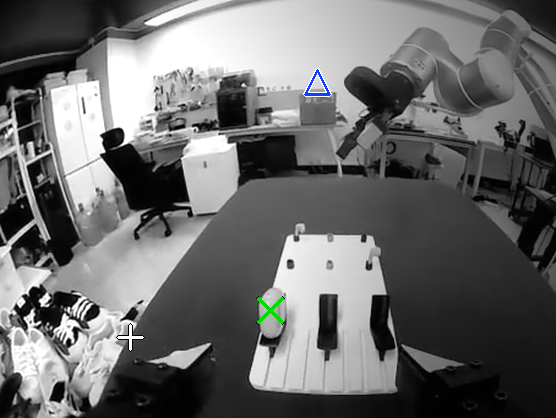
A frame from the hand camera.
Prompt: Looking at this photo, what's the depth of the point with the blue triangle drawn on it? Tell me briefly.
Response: The depth is 2.83 meters.

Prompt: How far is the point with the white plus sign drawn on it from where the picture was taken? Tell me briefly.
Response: It's about 0.30 meters away.

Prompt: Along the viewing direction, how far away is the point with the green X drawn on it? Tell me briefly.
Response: 0.25 meters, roughly.

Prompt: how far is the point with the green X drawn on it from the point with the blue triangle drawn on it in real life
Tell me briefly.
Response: I'd say 3.09 meters.

